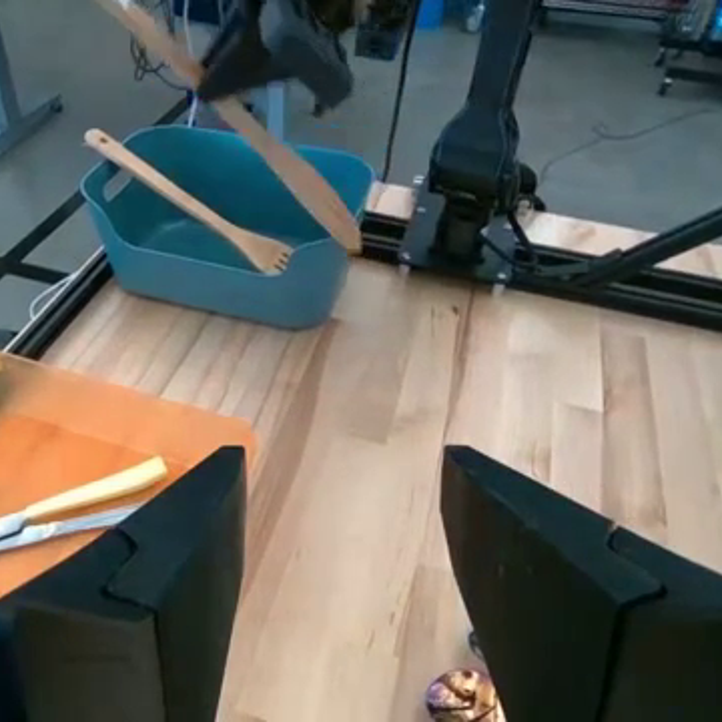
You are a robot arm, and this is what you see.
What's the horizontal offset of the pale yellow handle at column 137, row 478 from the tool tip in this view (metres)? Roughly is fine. 0.13 m to the left.
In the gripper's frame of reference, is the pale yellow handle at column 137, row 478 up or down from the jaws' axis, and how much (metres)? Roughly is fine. 0.20 m down.
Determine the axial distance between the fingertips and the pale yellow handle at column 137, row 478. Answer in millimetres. 353 mm.
